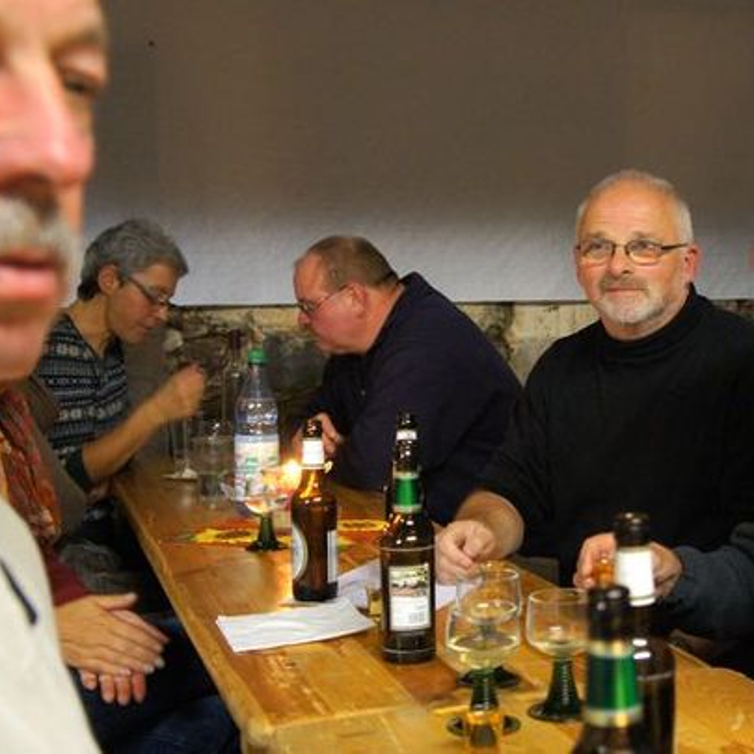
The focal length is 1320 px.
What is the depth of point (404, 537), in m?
1.576
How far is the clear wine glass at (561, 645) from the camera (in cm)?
137.3
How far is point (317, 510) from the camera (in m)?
1.905
